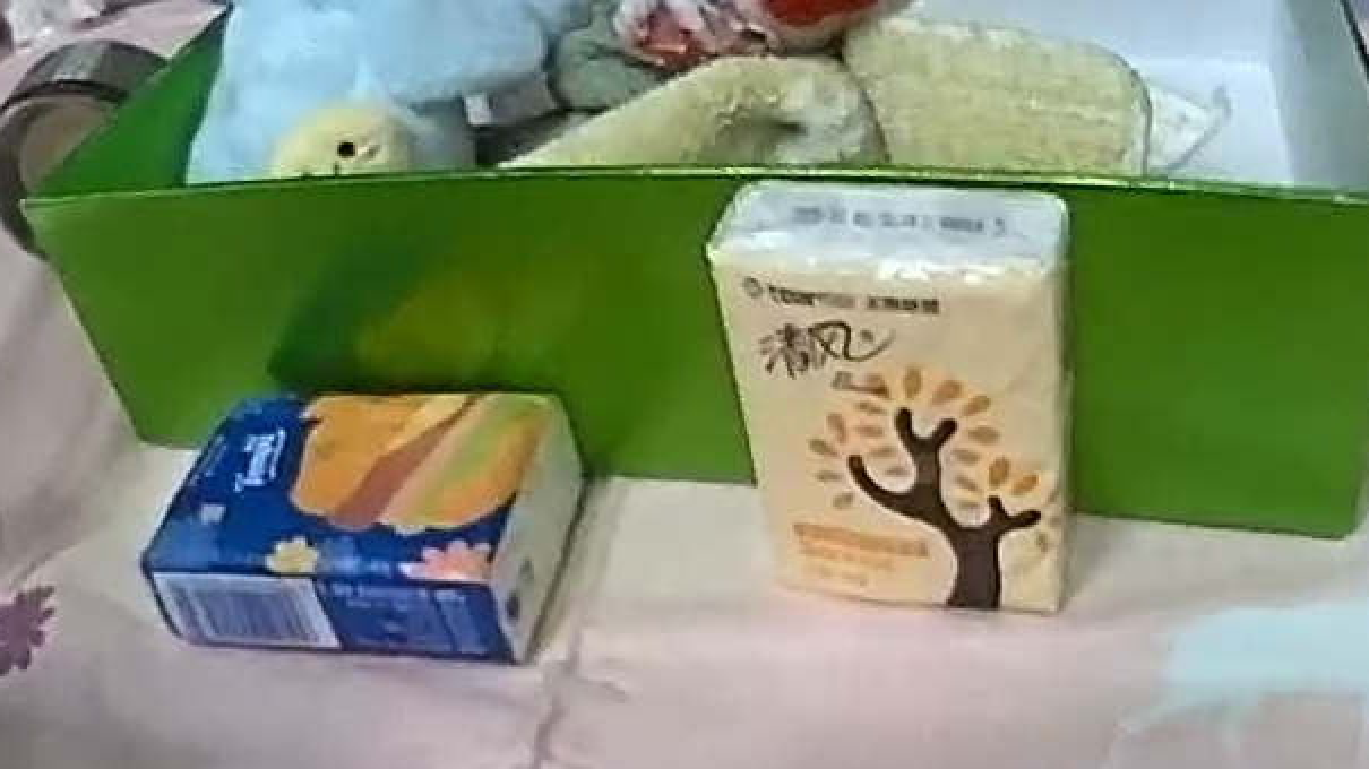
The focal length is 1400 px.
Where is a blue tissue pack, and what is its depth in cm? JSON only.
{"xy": [365, 530], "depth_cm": 24.6}
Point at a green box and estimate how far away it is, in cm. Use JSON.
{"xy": [422, 313], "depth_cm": 26.4}
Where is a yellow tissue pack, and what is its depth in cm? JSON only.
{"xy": [906, 403], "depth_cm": 20.4}
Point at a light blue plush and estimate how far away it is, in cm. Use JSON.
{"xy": [379, 19], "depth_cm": 27.7}
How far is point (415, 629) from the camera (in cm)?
24.6
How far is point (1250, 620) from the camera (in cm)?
21.5
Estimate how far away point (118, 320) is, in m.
0.296
